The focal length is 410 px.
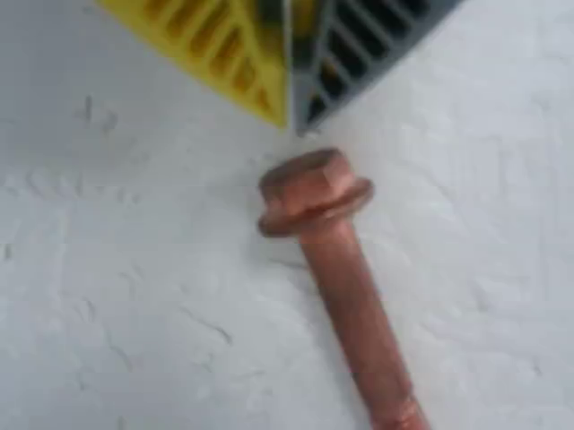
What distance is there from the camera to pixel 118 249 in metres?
0.14

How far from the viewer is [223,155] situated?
135 millimetres

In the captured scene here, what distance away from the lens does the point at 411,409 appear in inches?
5.32

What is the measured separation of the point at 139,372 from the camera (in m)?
0.14

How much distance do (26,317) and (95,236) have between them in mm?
36

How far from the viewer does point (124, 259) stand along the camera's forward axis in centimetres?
13.6

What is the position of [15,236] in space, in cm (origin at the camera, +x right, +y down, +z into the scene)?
(-8.6, 0.9, 13.5)

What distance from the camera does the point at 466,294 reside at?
138 millimetres

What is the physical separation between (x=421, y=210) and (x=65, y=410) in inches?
5.35

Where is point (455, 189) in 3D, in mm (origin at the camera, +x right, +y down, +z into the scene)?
(59, -7, 136)

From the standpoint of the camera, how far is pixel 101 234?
13.5 centimetres

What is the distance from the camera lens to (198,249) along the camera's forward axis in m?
0.14
